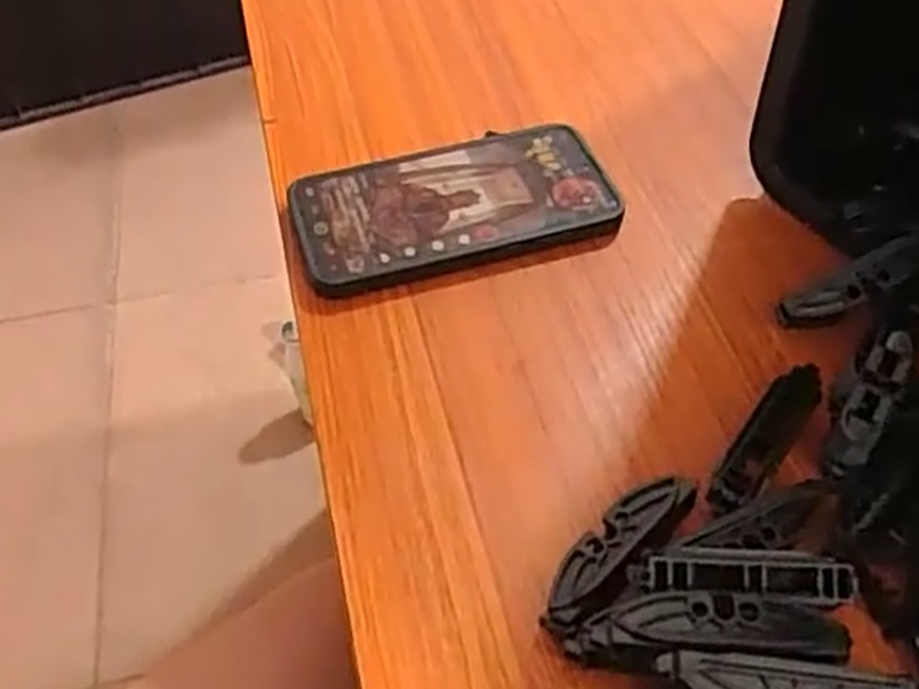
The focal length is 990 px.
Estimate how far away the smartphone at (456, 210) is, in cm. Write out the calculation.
Edges: (293, 241), (604, 170)
Physical size across the line of sight ≈ 16.1 cm
Size in pixels = √((604 − 293)² + (241 − 170)²) = 319 px
Depth = focal length × physical size ÷ size in pixels = 990 × 16.1 ÷ 319 = 50.0 cm
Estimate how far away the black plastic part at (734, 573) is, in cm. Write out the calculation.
Edges: (641, 565), (858, 583)
Physical size across the line of sight ≈ 7.4 cm
Size in pixels = √((858 − 641)² + (583 − 565)²) = 218 px
Depth = focal length × physical size ÷ size in pixels = 990 × 7.4 ÷ 218 = 33.6 cm
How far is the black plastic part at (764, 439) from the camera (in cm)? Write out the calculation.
Edges: (813, 364), (716, 515)
Physical size across the line of sight ≈ 7.1 cm
Size in pixels = √((813 − 716)² + (515 − 364)²) = 179 px
Depth = focal length × physical size ÷ size in pixels = 990 × 7.1 ÷ 179 = 39.3 cm
